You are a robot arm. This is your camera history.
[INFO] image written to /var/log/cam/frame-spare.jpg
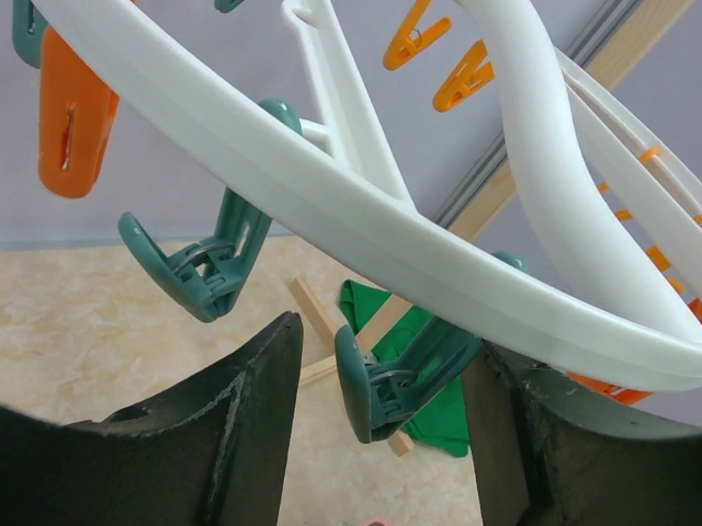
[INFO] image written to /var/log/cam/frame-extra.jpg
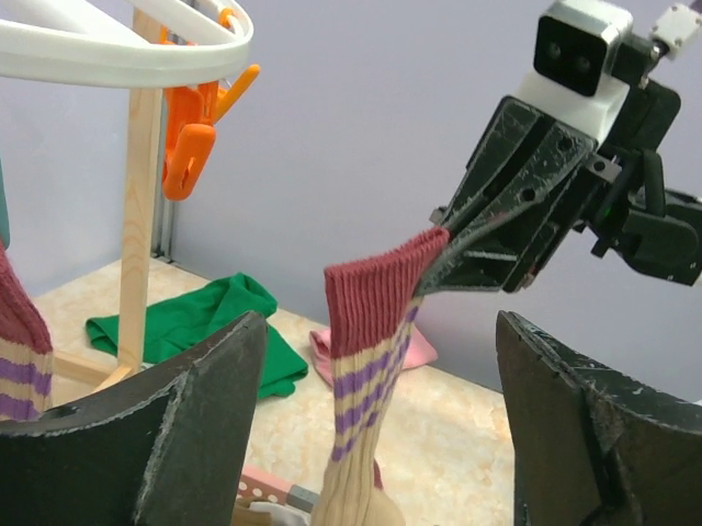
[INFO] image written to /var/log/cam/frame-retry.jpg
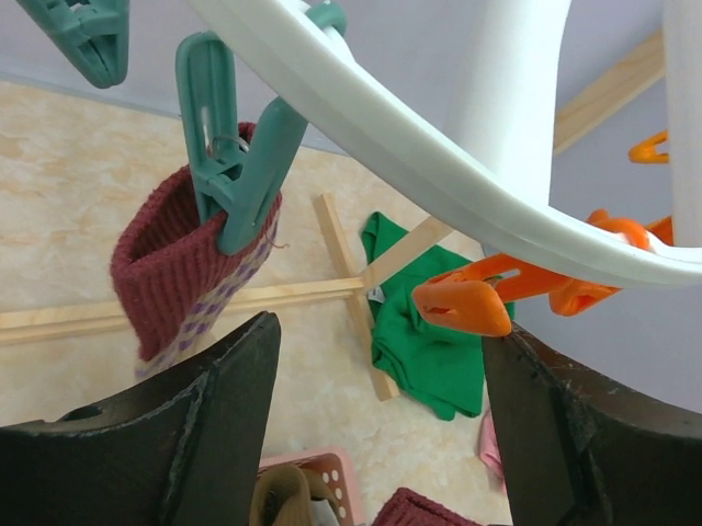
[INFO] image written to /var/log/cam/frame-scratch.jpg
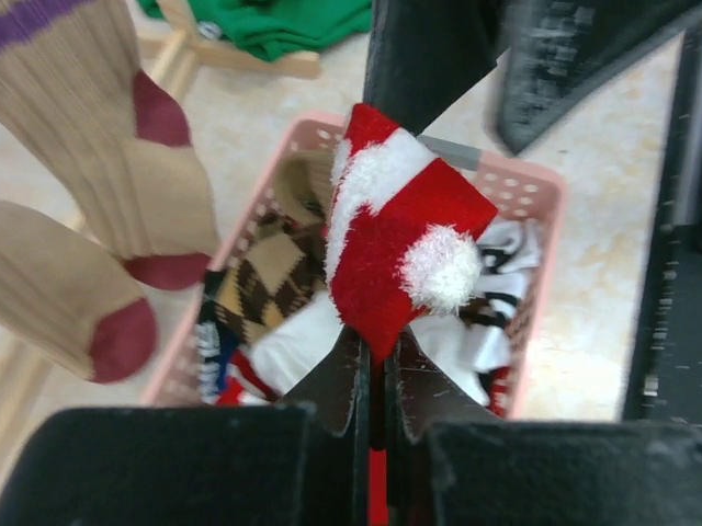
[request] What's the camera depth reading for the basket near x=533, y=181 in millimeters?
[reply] Roughly 327 mm.
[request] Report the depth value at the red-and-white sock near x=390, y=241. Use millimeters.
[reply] Roughly 108 mm.
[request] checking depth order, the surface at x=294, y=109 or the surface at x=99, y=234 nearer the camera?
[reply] The surface at x=99, y=234.
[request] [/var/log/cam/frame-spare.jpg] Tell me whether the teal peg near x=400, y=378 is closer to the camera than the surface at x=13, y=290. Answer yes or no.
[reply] Yes.
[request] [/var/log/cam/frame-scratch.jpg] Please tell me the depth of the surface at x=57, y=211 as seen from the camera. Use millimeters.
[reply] Roughly 453 mm.
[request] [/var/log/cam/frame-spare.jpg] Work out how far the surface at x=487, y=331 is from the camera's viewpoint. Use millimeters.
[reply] Roughly 86 mm.
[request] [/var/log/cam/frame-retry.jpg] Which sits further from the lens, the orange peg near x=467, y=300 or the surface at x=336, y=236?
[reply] The surface at x=336, y=236.
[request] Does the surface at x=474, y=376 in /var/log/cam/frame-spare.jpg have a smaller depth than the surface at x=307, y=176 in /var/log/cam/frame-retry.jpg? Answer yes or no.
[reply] Yes.
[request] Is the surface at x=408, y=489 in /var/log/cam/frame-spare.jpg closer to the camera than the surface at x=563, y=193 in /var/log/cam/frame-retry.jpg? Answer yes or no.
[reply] Yes.
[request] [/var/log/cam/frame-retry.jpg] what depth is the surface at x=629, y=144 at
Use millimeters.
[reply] Roughly 664 mm.
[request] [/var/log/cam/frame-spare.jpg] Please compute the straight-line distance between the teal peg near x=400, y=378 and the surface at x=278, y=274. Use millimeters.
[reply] Roughly 586 mm.
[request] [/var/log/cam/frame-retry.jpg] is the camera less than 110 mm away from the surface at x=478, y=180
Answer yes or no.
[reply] Yes.
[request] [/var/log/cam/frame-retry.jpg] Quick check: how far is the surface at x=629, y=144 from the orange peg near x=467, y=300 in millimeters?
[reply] Roughly 683 mm.
